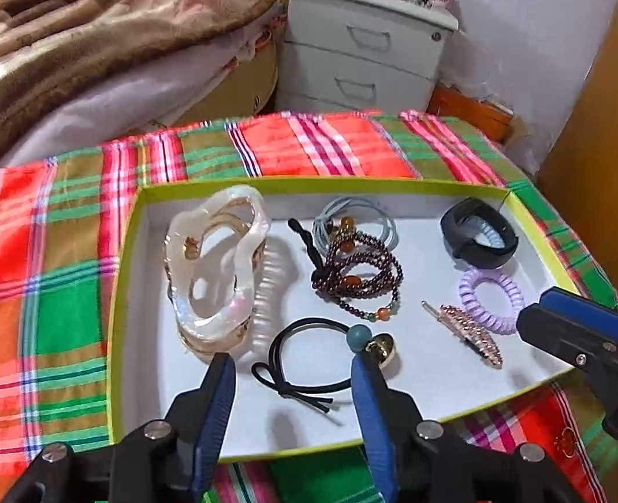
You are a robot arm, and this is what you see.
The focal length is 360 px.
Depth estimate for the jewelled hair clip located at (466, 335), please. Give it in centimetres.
19.2 cm.

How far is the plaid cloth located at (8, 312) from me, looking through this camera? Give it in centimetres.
Approximately 15.2 cm.

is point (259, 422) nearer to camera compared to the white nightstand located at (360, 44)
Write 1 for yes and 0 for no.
1

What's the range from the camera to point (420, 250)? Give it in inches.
Looks like 9.2 in.

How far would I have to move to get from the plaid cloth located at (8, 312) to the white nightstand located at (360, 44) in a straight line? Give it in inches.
I get 32.9 in.

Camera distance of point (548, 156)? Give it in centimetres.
Approximately 116.5 cm.

